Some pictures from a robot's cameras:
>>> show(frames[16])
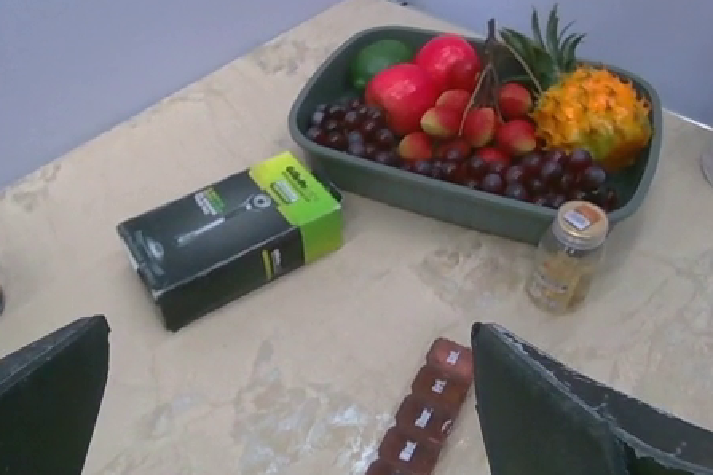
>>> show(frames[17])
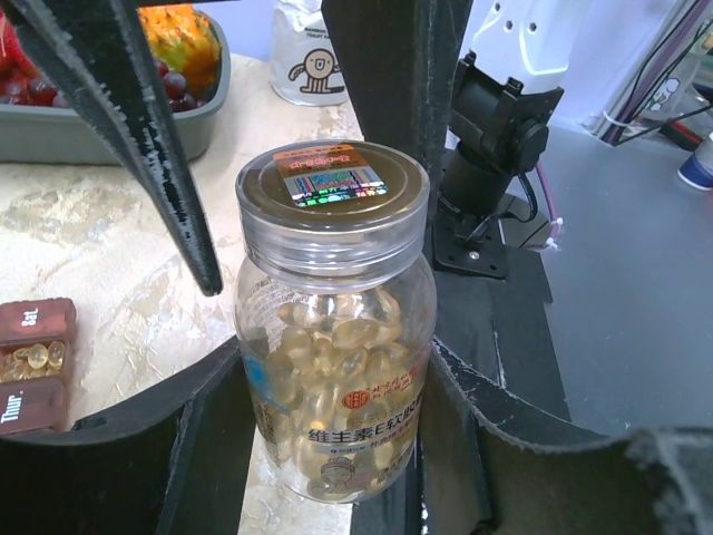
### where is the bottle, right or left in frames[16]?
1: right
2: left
1

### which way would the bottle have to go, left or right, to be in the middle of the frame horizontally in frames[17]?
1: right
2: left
2

